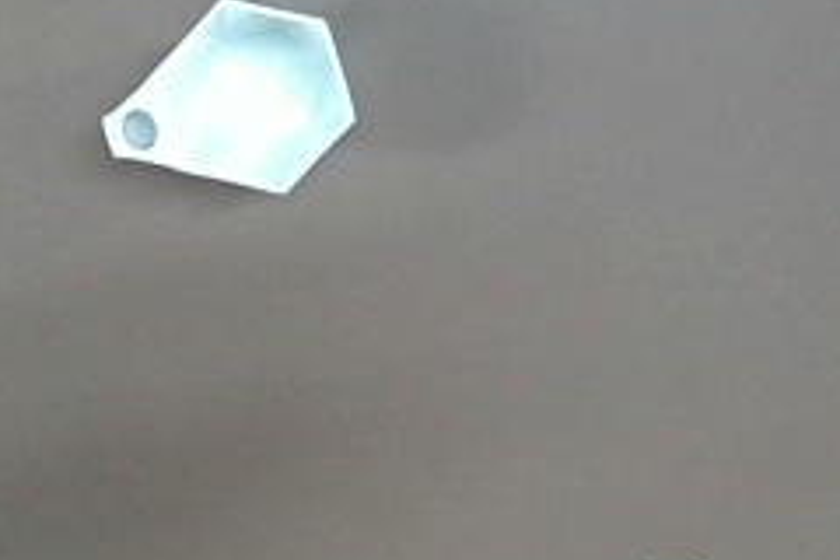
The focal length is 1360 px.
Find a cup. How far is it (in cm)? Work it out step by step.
Position in the image: (229, 103)
Edge pixels: (176, 173), (327, 22)
Size in the image = √((327 - 176)² + (173 - 22)²) = 214 px
Actual size ≈ 9.6 cm
Depth = focal length × actual size / size in the image = 1360 × 9.6 / 214 = 61.0 cm
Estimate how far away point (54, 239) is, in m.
0.683
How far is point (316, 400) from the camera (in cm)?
68.6
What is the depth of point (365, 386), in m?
0.685
